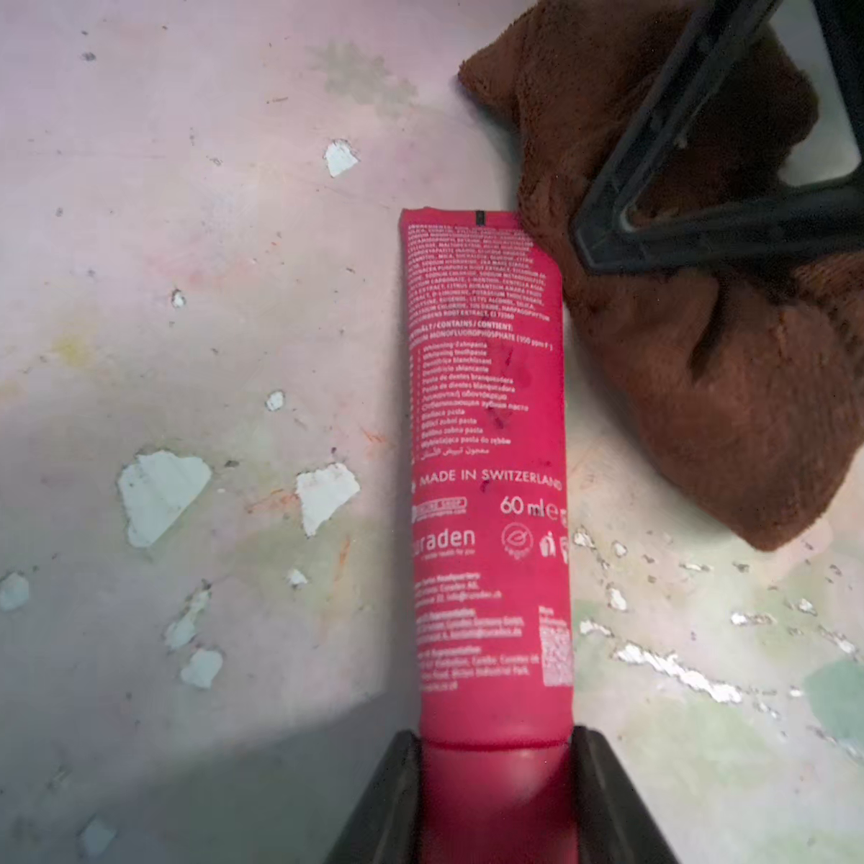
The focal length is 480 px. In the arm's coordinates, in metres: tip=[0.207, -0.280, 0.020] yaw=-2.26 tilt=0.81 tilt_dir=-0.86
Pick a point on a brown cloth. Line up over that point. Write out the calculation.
Brown cloth: at (744, 355)
Spot straight below the gripper: (498, 734)
Error right in the image ≈ 0.049 m
Error up in the image ≈ 0.070 m
Image right, in the arm's axes = (cos(yaw), sin(yaw)) = (cos(-2.26), sin(-2.26)) = (-0.636, -0.772)
Image up, in the arm's axes = (-sin(yaw), cos(yaw)) = (0.772, -0.636)
Move = error right * image right + error up * image up = 0.049 * (-0.636, -0.772) + 0.070 * (0.772, -0.636) = (0.023, -0.082) m
New position = tip + move = (0.207, -0.280) + (0.023, -0.082) = (0.230, -0.362) m
Distance to move = sqrt(0.023^2 + (-0.082)^2) = 0.085 m
Already lined up (within 0.02 m)? 0.085 >= 0.02, so no
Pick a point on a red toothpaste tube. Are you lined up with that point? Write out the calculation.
Red toothpaste tube: at (490, 538)
Spot straight below the gripper: (498, 734)
Error right in the image ≈ -0.003 m
Error up in the image ≈ 0.034 m
Image right, in the arm's axes = (cos(yaw), sin(yaw)) = (cos(-2.26), sin(-2.26)) = (-0.636, -0.772)
Image up, in the arm's axes = (-sin(yaw), cos(yaw)) = (0.772, -0.636)
Move = error right * image right + error up * image up = -0.003 * (-0.636, -0.772) + 0.034 * (0.772, -0.636) = (0.028, -0.019) m
New position = tip + move = (0.207, -0.280) + (0.028, -0.019) = (0.235, -0.299) m
Distance to move = sqrt(0.028^2 + (-0.019)^2) = 0.034 m
Lined up (within 0.02 m)? 0.034 >= 0.02, so no
